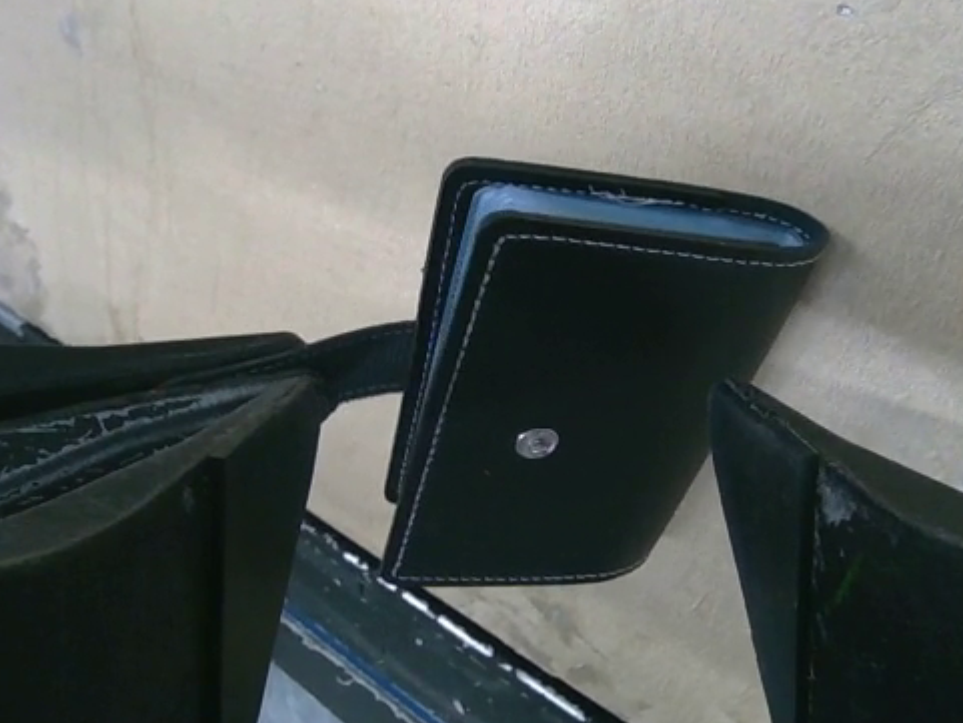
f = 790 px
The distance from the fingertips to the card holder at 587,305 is 0.02 m.
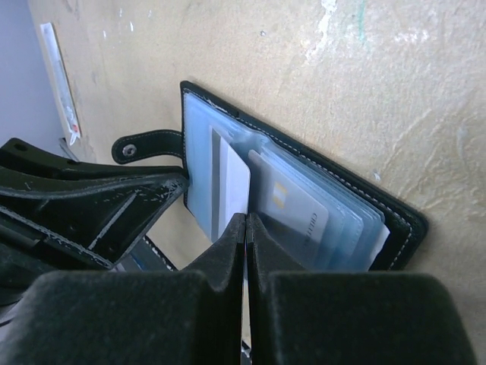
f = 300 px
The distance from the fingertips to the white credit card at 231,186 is 0.02 m.
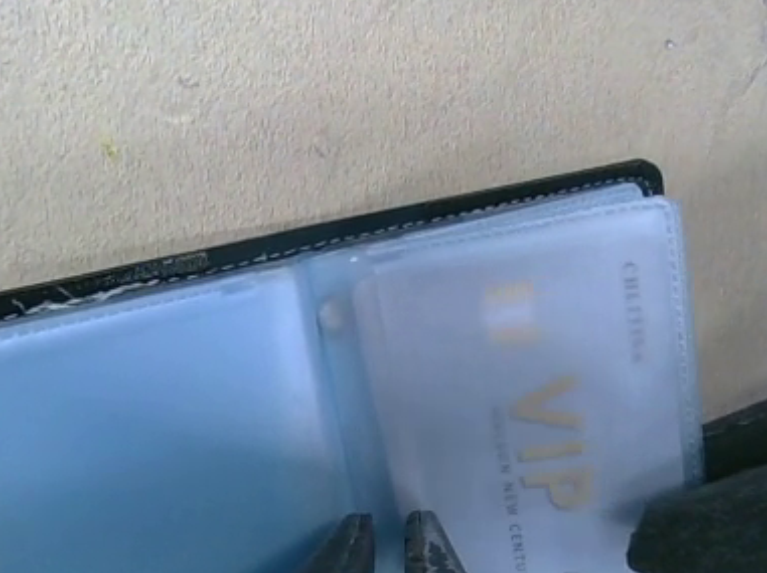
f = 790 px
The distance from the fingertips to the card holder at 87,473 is 0.06 m.
